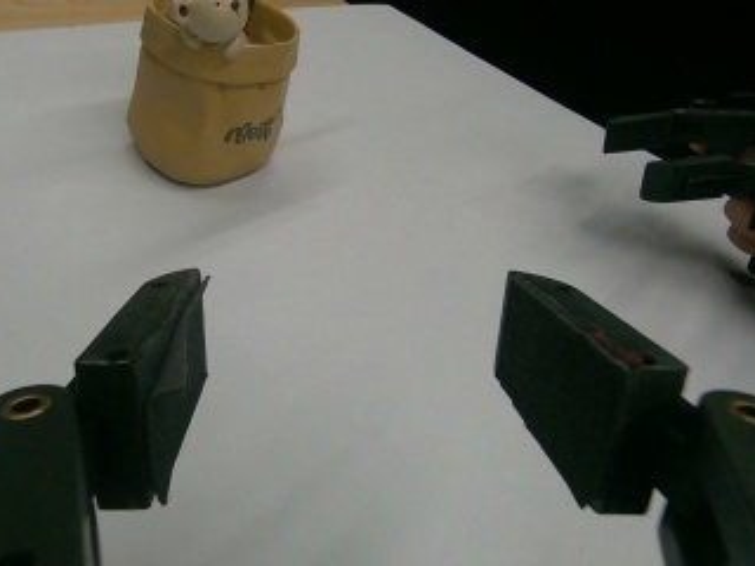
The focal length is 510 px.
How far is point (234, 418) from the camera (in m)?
0.191
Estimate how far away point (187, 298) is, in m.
0.092
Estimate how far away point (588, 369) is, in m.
0.075
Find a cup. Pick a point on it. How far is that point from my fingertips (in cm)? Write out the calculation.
Where the fingertips would meet: pixel (346, 317), depth ≈ 11.4 cm
Cup: pixel (213, 107), depth ≈ 24.7 cm
Forward = object depth - fingertip depth = 24.7 - 11.4 = 13.3 cm
Right of the fingertips ≈ -5.2 cm
Down from the fingertips ≈ -9.2 cm
Distance = √(forward² + right² + down²) = √(13.3² + (-5.2)² + (-9.2)²) = 17.0 cm
